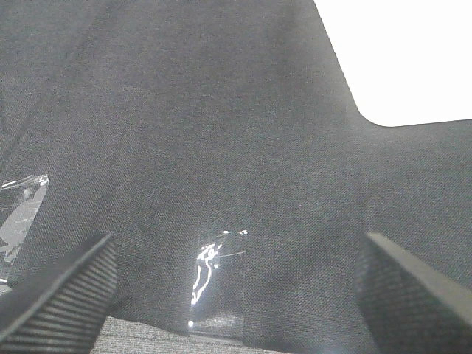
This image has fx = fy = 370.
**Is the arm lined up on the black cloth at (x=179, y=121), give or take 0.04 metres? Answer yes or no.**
No.

